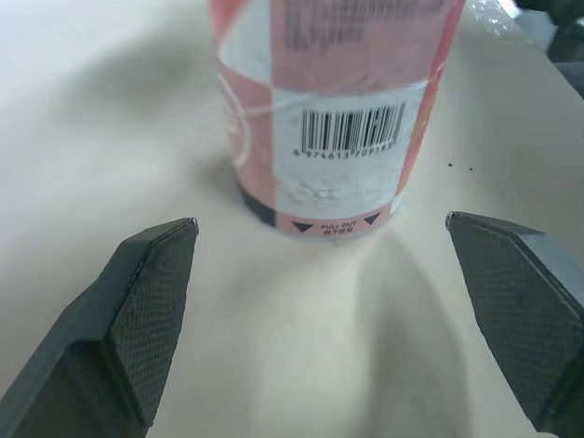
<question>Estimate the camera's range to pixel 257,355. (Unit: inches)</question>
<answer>Approximately 4 in.</answer>
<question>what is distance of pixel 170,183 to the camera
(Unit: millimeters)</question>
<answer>Looks like 130 mm.</answer>
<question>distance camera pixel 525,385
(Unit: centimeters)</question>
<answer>About 7 cm from the camera.</answer>
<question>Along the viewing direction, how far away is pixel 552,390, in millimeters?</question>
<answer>61 mm, roughly.</answer>
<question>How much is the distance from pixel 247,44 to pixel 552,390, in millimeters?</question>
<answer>Just about 87 mm.</answer>
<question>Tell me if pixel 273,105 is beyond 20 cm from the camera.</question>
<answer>No.</answer>
